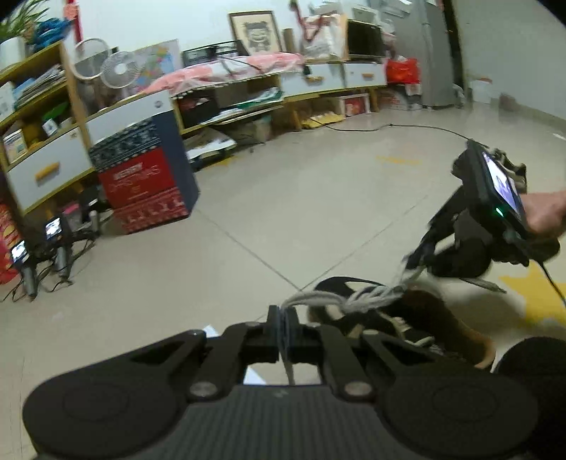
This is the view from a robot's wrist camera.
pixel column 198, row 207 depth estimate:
74.7 centimeters
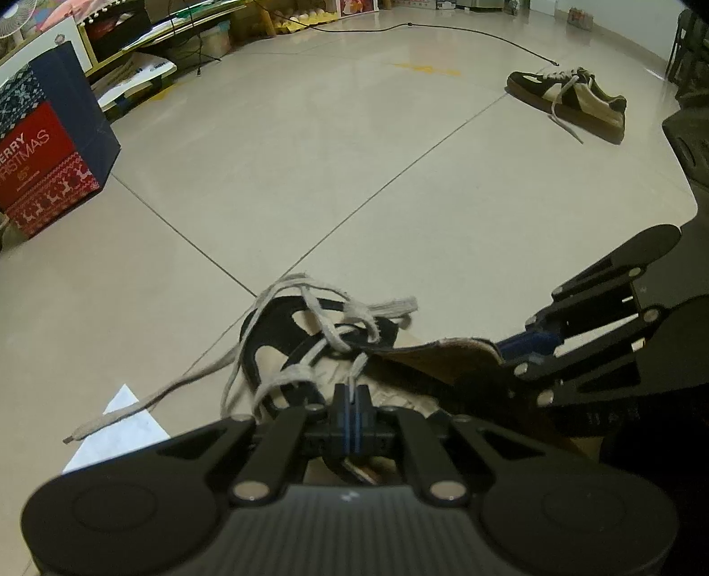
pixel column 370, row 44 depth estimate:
77.4 centimeters
